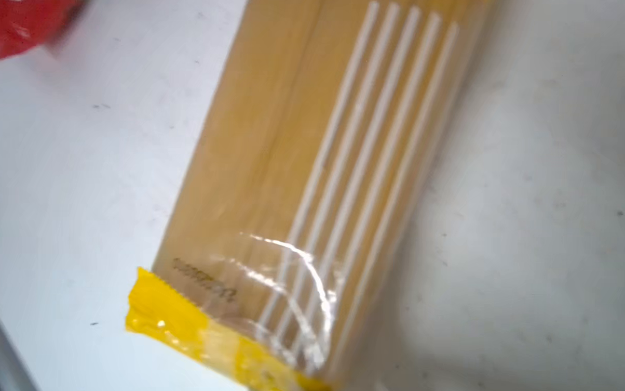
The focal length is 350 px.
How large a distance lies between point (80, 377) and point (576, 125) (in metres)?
0.22

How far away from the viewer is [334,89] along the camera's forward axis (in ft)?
0.34

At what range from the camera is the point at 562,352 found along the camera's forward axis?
10.3 centimetres

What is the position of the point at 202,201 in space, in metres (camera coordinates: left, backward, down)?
(0.036, -0.113, 0.002)

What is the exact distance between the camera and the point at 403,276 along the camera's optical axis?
11.8 centimetres

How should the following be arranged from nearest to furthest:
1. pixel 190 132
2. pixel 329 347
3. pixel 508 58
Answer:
1. pixel 329 347
2. pixel 508 58
3. pixel 190 132

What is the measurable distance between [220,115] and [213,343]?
0.07 meters

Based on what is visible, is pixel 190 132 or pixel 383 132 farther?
pixel 190 132

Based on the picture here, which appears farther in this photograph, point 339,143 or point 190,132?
point 190,132

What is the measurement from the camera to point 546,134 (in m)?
0.11

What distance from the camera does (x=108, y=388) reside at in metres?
0.15

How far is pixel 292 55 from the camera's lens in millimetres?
111

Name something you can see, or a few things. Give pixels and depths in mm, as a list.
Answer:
- yellow seal [289, 385]: 92 mm

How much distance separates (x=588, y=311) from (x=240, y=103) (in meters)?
0.12

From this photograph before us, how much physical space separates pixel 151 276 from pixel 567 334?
0.13 metres

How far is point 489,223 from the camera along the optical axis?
0.11 m

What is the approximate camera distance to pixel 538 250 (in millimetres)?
108

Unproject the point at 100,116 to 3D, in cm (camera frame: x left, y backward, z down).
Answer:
(10.3, -16.7, -3.6)
